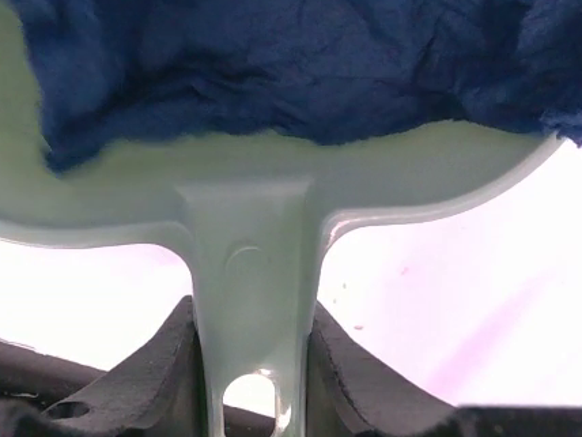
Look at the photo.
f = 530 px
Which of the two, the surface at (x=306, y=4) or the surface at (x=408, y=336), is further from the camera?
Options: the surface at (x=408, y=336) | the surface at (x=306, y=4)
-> the surface at (x=408, y=336)
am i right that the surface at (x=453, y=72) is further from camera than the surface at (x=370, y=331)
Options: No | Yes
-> No
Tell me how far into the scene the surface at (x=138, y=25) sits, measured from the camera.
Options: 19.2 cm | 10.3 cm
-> 10.3 cm
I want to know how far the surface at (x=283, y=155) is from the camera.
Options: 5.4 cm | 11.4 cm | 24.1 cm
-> 11.4 cm
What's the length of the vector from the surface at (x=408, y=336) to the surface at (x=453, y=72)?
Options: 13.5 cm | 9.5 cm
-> 13.5 cm
